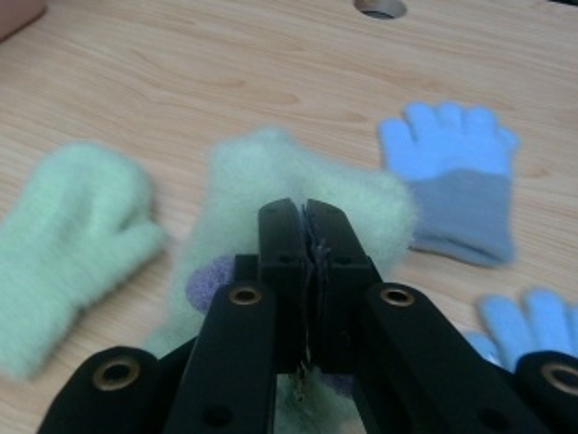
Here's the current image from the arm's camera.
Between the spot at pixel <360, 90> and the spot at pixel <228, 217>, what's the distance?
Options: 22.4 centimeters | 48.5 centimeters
22.4 centimeters
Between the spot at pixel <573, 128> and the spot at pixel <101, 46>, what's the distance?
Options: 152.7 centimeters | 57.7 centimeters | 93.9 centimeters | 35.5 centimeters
35.5 centimeters
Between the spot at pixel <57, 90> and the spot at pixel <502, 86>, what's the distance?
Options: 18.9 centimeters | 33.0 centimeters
33.0 centimeters
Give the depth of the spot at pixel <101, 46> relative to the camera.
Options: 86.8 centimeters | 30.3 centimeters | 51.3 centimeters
30.3 centimeters
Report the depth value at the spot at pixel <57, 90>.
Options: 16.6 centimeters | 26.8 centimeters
26.8 centimeters
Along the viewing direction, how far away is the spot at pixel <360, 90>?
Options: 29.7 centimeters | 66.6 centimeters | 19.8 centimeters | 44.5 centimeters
29.7 centimeters
